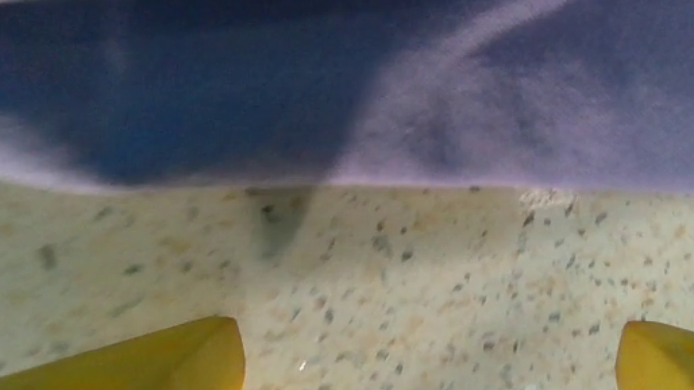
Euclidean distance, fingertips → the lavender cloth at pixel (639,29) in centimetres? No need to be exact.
7 centimetres
